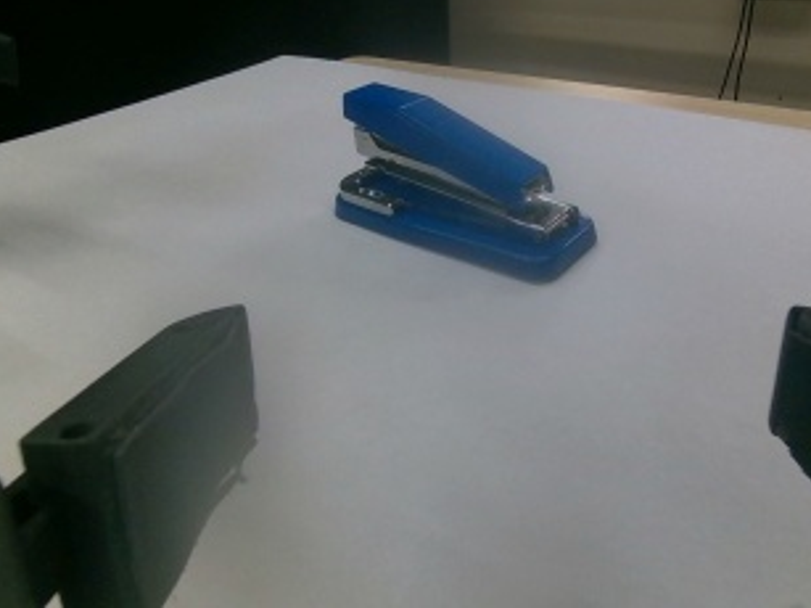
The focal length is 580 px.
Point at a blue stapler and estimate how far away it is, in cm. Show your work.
Location: (447, 191)
Edges: (441, 253), (482, 130)
Apparent size = sqrt((482 - 441)**2 + (253 - 130)**2) = 130 px
Physical size ~ 5.8 cm
Depth = focal length * physical size / apparent size = 580 * 5.8 / 130 = 25.9 cm
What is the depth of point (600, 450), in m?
0.168
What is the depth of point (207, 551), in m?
0.152
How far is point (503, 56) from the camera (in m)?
1.605
